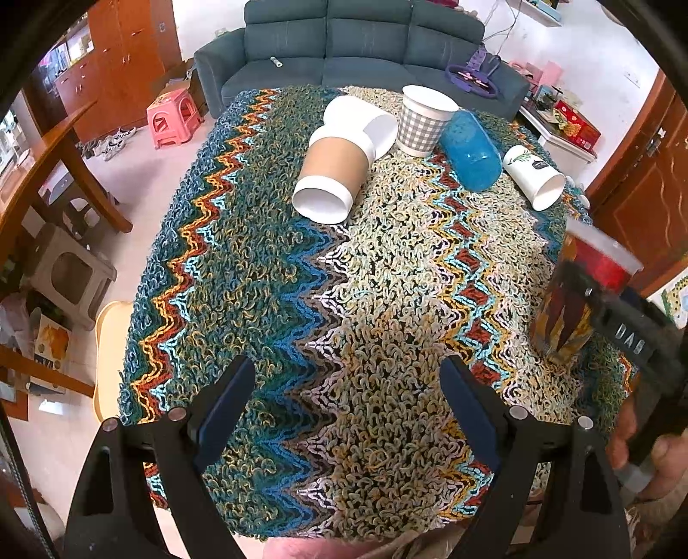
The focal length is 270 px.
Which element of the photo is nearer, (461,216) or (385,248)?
(385,248)

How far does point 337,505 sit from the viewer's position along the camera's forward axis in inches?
5.51

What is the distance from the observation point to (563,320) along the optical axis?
15.6cm

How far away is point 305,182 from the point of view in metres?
0.206

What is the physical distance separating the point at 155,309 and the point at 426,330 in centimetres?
23.6

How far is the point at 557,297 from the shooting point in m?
0.163

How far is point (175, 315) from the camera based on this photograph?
0.193m

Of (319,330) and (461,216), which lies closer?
(319,330)

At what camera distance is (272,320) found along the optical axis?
198mm

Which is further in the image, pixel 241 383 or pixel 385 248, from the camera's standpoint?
pixel 385 248

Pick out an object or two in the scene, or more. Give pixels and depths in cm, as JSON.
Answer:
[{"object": "knitted zigzag cloth", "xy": [344, 301], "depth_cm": 21.0}]

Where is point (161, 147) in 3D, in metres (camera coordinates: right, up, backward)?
(-1.281, 0.976, -1.313)

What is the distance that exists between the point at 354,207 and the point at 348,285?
0.089 meters

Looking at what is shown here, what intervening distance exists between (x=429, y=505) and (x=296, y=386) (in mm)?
141

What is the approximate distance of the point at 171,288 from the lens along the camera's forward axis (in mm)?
203

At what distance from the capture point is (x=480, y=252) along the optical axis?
24.5 centimetres

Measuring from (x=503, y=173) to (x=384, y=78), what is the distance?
50.39 inches

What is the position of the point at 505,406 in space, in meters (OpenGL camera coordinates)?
(0.055, -0.041, -0.072)
